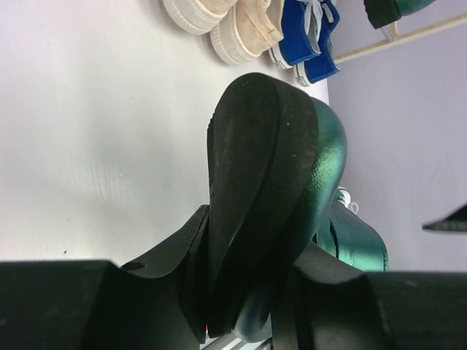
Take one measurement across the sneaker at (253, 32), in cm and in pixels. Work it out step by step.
Actual span ≈ 9.9 cm
Edge pixels: (211, 32), (282, 32)
Span in the image = 282 - 211 = 71 px
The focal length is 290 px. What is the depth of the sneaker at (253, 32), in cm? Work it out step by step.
Depth = focal length × actual span / span in the image = 290 × 9.9 / 71 = 40.4 cm
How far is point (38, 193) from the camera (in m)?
0.26
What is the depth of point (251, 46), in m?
0.40
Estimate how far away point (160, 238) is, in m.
0.35
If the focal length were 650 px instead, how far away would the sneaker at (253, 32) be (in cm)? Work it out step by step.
Depth = focal length × actual span / span in the image = 650 × 9.9 / 71 = 90.6 cm
